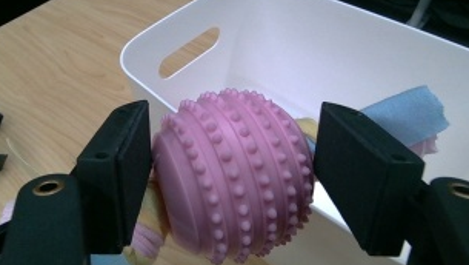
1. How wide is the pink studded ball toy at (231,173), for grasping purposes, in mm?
47 mm
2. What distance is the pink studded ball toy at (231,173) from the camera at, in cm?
9.0 cm
